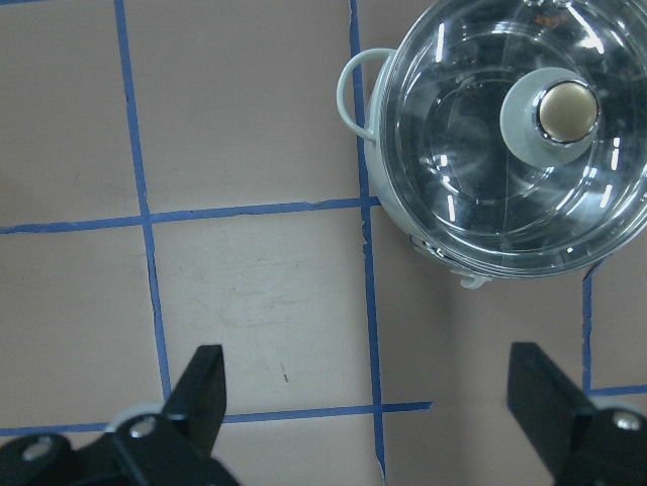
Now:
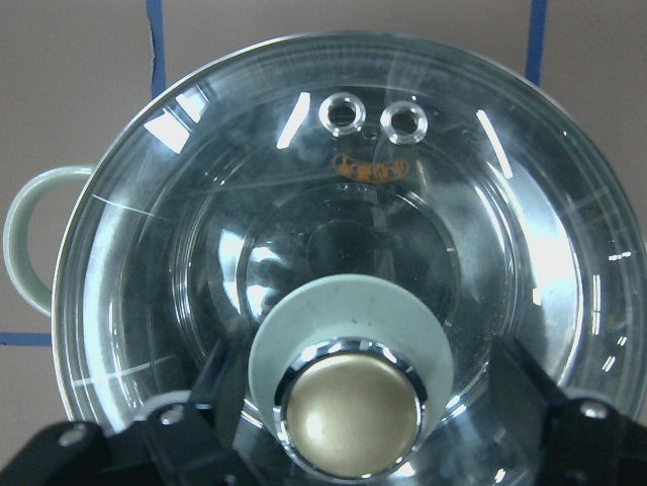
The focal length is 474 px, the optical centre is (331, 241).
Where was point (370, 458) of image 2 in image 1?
[576, 129]
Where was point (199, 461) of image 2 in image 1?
on the gripper
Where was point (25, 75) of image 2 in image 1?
[264, 33]
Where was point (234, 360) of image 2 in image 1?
on the gripper
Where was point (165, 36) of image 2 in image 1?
out of view
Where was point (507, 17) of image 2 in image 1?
out of view
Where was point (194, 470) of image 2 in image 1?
on the gripper
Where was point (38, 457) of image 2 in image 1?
on the gripper
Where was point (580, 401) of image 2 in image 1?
on the gripper
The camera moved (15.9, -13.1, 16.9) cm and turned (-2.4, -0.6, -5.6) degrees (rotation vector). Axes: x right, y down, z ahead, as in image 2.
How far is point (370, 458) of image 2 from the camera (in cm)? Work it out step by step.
Same point in image 1: (576, 129)
Lens distortion: small
Without the rotation = (576, 129) rotated by (2.4, 0.6, 5.6) degrees = (596, 132)
Parallax in y = 132 − 458 = -326 px
Pixels from centre = 132 − 241 = -109 px
Depth = (focal length × move down − pixels from centre × move ahead) / parallax = (474 × (-13.1) − (-109) × 16.9) / (-326) = (-6209.4 − (-1842.1)) / (-326) = -4367.3 / (-326) = 13.4 cm
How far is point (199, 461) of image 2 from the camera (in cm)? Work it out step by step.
Same point in image 1: it moves with the camera, so can't triangulate
Depth by eye ≈ 8.3 cm
